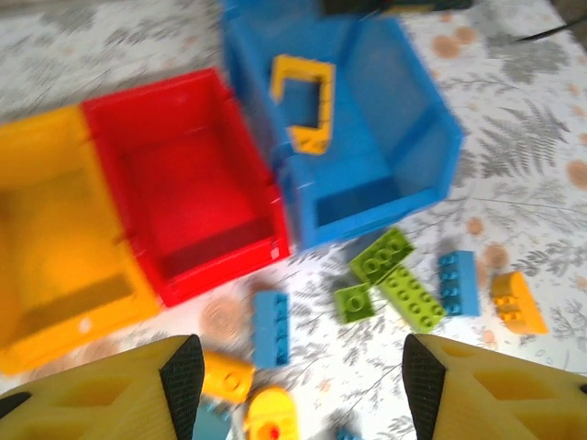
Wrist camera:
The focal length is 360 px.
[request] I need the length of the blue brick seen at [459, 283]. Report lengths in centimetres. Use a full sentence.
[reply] The actual length of the blue brick seen at [459, 283] is close to 6.1 cm.
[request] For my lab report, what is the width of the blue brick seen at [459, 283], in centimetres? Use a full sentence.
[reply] The span of the blue brick seen at [459, 283] from edge to edge is 3.5 cm.
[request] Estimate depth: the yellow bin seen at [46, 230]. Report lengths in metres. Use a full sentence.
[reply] From where the picture was taken, the yellow bin seen at [46, 230] is about 0.327 m away.
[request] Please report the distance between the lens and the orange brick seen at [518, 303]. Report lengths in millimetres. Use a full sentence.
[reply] The orange brick seen at [518, 303] is at a depth of 343 mm.
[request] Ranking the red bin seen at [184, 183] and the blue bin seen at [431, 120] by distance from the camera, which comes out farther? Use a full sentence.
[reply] Ranking the red bin seen at [184, 183] and the blue bin seen at [431, 120] by depth, the farther comes out as the red bin.
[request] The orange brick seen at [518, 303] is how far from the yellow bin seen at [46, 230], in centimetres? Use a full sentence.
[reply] As the crow flies, the yellow bin seen at [46, 230] to the orange brick seen at [518, 303] is 45.3 cm.
